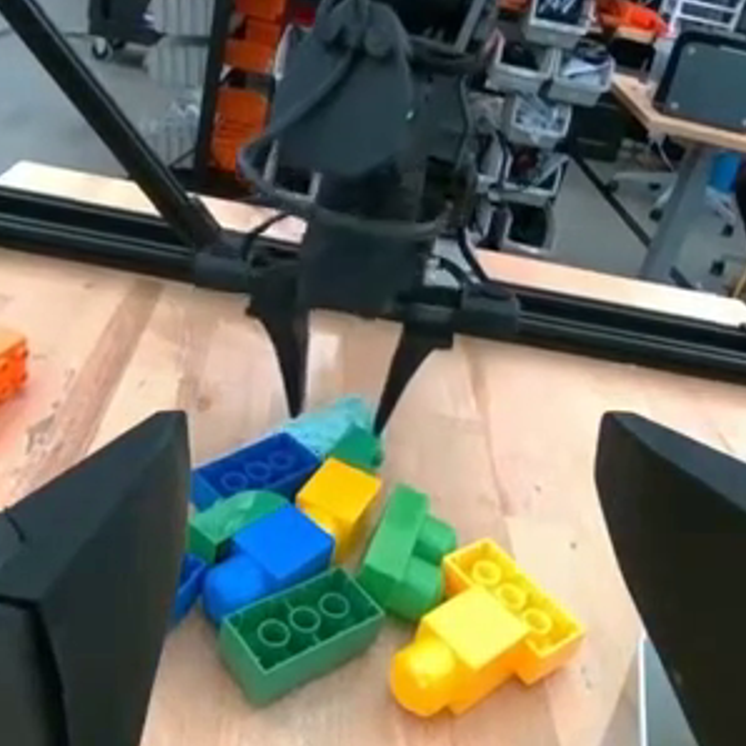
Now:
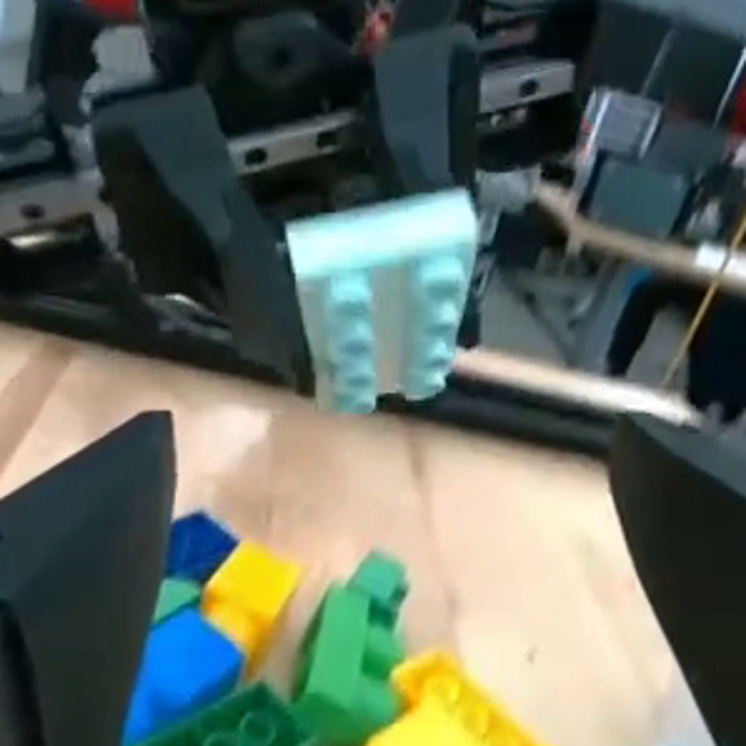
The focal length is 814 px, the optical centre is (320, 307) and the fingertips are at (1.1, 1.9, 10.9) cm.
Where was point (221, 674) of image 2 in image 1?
[312, 558]
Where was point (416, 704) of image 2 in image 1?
[464, 585]
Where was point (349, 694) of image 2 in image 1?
[408, 577]
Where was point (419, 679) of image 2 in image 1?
[467, 564]
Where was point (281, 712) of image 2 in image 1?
[353, 593]
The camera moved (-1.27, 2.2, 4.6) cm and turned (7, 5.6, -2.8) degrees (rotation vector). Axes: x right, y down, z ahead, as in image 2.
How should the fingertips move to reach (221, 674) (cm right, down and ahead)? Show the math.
Same point in image 1: (312, 558)
Lens distortion: small
With the camera's turn undone = (312, 558) rotated by (-7, -5.6, 2.8) degrees = (214, 671)
Disparity in x = 214 - 221 = -7 px, too small to triangulate
Depth ≈ 28.4 cm
Right of the camera = (x - centre x) · depth / focal length = (221 - 320) · 28.4 / 814 = -3.5 cm
Down from the camera = (y - centre y) · depth / focal length = (674 - 307) · 28.4 / 814 = 12.8 cm
Offset = (right, down, depth) - fingertips = (-3.5, 12.8, 28.4) - (1.1, 1.9, 10.9) = (-4.6, 10.9, 17.5) cm
Between the fingers? no
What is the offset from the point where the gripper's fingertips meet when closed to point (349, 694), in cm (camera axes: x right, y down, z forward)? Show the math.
Same point in image 1: (408, 577)
Lens distortion: small
With the camera's turn undone = (408, 577) rotated by (-7, -5.6, 2.8) degrees = (314, 693)
Disparity in x = 314 - 349 = -35 px
Pixels from centre = 314 - 320 = -6 px
Depth = (focal length · move right - pixels from centre · move ahead) / disparity = (814 · (-1.27) - (-6) · 4.6) / (-35) = (-1033.78 - (-27.6)) / (-35) = -1006.18 / (-35) = 28.7 cm
Right of the camera = (x - centre x) · depth / focal length = (349 - 320) · 28.7 / 814 = 1.0 cm
Down from the camera = (y - centre y) · depth / focal length = (694 - 307) · 28.7 / 814 = 13.6 cm
Offset = (right, down, depth) - fingertips = (1.0, 13.6, 28.7) - (1.1, 1.9, 10.9) = (-0.1, 11.7, 17.8) cm
Between the fingers? no
